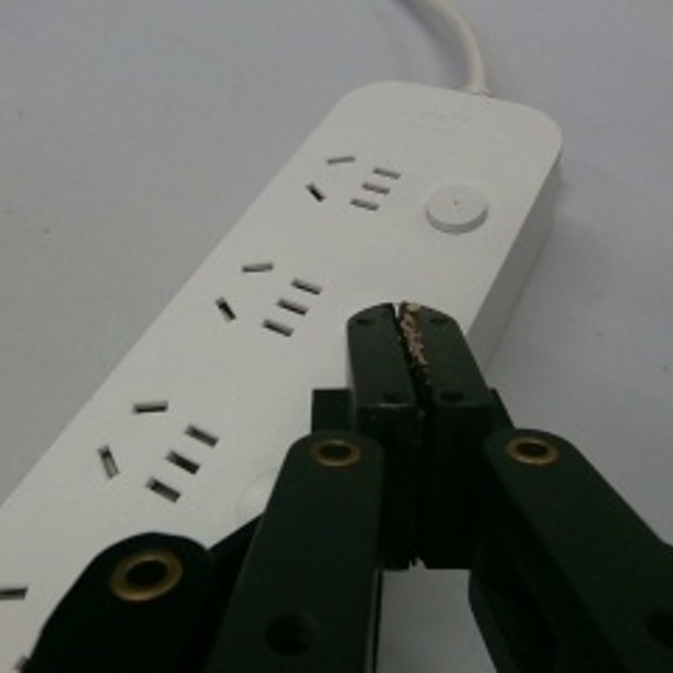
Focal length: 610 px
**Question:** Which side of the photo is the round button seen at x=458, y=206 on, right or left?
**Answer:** Right

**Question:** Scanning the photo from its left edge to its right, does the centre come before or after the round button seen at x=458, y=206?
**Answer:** Before

